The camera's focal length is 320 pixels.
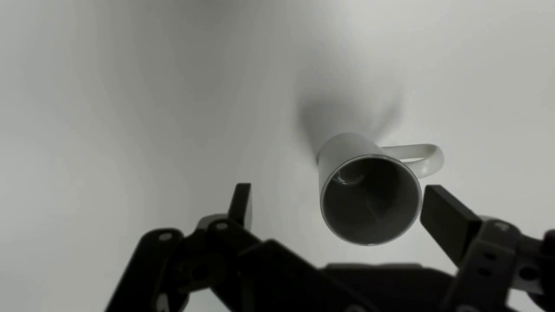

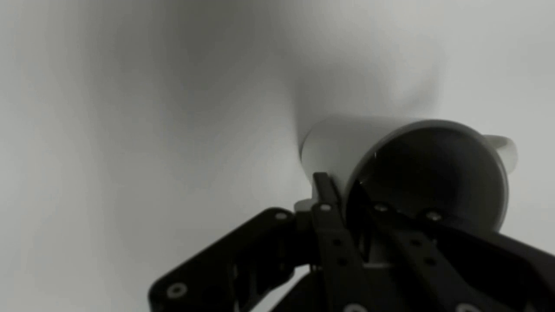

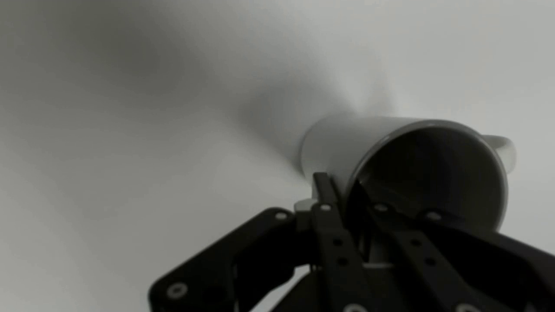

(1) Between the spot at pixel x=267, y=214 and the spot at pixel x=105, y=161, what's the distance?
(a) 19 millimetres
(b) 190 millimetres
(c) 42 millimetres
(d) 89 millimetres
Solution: b
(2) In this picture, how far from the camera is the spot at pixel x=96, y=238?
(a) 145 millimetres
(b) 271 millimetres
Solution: b
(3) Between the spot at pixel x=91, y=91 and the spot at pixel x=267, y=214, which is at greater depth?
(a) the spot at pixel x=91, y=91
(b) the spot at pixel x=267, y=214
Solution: a
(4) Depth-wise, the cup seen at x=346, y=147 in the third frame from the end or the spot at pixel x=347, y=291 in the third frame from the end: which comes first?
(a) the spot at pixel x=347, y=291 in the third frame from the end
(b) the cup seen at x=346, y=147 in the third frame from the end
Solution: a
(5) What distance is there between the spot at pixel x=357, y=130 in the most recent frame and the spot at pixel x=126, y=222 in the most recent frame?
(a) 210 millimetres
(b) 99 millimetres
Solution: a
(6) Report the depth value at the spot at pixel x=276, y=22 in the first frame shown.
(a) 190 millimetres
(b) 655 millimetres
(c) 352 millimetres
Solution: c
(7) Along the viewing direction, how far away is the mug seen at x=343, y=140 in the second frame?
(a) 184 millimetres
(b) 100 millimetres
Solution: a
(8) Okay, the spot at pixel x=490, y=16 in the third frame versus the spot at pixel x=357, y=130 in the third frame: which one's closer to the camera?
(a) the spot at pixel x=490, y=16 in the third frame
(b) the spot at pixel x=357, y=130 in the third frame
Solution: b
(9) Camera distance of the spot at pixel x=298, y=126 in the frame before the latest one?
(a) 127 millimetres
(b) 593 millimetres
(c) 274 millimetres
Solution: c
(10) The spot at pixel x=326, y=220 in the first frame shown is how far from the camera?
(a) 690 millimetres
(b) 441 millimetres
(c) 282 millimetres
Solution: c
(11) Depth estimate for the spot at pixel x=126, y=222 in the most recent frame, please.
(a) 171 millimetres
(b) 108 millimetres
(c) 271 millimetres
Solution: c
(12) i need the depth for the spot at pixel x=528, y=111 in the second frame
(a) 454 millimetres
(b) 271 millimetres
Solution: b
